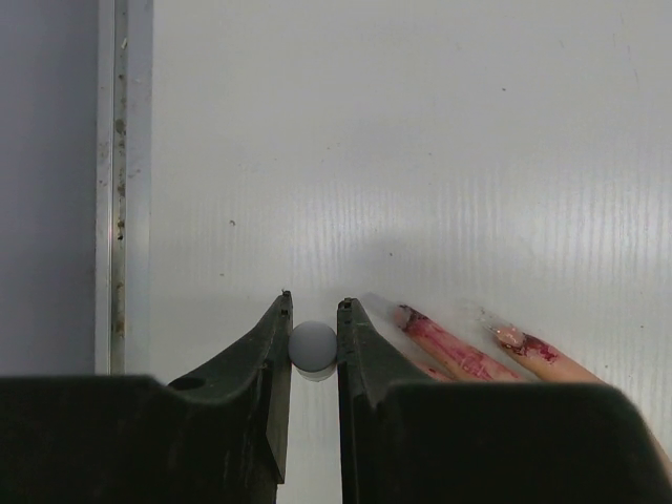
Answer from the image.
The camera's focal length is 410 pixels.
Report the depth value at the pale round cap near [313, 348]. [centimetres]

Approximately 12.1cm.

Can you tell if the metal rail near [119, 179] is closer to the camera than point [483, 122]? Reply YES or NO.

NO

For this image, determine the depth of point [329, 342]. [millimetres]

Point [329, 342] sits about 121mm away.

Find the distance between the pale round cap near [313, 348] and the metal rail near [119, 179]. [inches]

7.7in or so.

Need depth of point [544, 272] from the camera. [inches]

Point [544, 272] sits about 8.3in away.

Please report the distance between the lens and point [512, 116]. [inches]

I'd say 8.4in.

